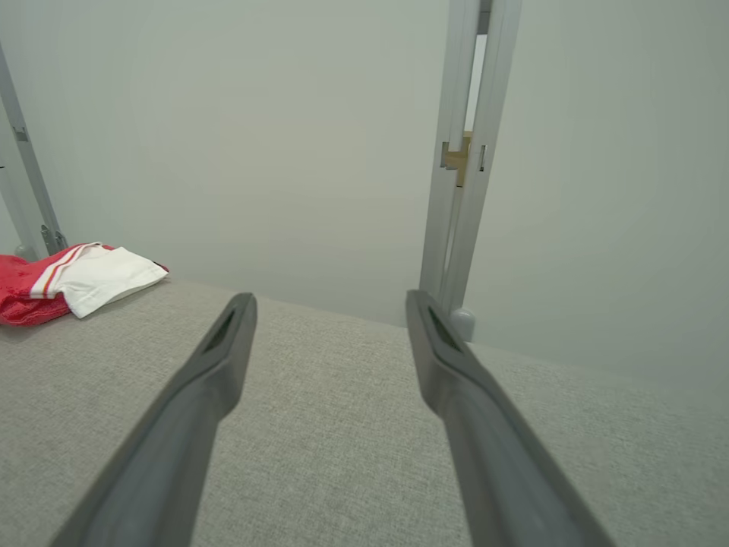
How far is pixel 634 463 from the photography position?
246mm

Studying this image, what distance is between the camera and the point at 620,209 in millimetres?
515

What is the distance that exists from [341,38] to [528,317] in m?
0.499

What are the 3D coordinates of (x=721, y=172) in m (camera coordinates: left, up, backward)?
(-0.409, 0.117, -0.466)

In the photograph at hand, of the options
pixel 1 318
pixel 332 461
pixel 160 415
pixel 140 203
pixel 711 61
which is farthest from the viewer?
pixel 140 203

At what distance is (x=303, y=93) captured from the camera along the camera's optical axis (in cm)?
57.5

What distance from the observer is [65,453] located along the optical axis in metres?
0.212

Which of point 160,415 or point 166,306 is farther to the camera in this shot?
point 166,306

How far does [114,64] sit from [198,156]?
0.798 ft

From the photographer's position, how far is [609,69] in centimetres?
45.8

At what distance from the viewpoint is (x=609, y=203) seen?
20.30 inches

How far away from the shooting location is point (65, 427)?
0.756 feet

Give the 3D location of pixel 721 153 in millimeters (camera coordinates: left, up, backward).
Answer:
(-404, 136, -459)

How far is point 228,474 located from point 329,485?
0.060 meters

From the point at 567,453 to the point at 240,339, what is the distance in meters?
0.241

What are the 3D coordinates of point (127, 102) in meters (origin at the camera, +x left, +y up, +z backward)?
(0.468, 0.341, -0.683)

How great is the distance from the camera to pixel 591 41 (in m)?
0.451

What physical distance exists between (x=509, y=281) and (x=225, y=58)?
57.6 centimetres

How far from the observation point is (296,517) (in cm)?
19.4

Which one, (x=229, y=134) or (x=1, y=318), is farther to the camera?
(x=229, y=134)

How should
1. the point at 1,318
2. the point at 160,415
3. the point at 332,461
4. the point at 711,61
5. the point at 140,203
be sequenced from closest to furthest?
the point at 160,415 → the point at 332,461 → the point at 1,318 → the point at 711,61 → the point at 140,203

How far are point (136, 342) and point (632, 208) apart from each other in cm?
59.3

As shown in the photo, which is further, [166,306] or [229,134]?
[229,134]
